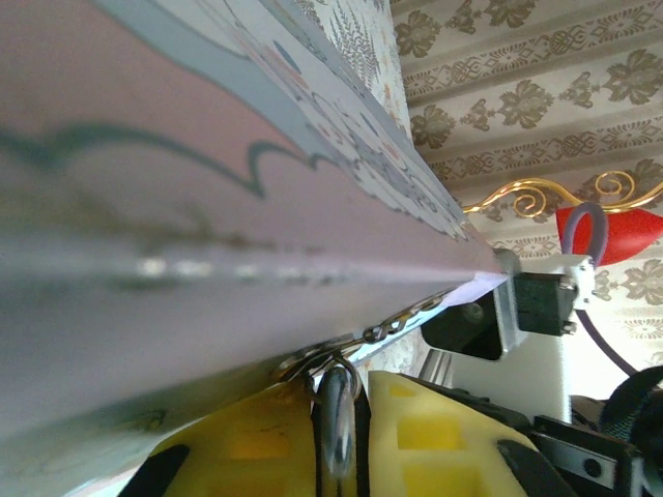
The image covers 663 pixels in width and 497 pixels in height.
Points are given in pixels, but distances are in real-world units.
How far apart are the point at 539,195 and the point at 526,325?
0.351 m

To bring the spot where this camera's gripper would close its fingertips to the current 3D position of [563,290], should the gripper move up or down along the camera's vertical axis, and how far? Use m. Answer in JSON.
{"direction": "up", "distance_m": 0.019}

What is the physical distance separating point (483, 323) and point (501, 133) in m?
0.517

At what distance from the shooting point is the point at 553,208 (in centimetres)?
57.9

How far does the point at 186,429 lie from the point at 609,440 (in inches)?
5.73

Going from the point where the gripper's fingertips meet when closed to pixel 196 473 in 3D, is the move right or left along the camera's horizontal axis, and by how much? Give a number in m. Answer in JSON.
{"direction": "left", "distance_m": 0.022}

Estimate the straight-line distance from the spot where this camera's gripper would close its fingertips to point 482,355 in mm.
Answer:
98

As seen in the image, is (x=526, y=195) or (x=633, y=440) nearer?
(x=633, y=440)

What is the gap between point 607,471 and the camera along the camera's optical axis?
0.136 m

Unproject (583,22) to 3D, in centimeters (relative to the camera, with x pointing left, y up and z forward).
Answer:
(-33.0, 30.2, 53.0)

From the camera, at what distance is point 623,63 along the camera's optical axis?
52.5cm

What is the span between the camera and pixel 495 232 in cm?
63.0

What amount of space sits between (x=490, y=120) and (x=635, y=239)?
0.838 feet

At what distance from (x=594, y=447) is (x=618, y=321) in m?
0.567

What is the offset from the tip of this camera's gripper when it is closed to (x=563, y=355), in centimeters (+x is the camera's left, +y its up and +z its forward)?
(-8.8, -0.8, 6.5)

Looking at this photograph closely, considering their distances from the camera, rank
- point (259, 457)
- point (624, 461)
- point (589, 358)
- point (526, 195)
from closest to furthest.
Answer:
1. point (259, 457)
2. point (624, 461)
3. point (526, 195)
4. point (589, 358)

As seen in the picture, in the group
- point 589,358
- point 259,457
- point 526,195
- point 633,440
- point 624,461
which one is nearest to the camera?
point 259,457

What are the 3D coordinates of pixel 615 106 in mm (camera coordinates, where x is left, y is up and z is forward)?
(-379, 193, 538)

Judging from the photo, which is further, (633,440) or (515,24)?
(515,24)

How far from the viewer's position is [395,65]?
552mm

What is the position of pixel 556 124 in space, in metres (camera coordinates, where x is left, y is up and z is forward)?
(-0.316, 0.177, 0.570)

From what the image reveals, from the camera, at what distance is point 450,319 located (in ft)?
0.582

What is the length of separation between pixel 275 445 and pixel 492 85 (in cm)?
64.1

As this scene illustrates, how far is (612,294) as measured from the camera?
59.2 centimetres

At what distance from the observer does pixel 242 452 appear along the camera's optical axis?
6.2 centimetres

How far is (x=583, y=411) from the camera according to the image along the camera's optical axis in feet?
0.687

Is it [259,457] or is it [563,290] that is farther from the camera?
[563,290]
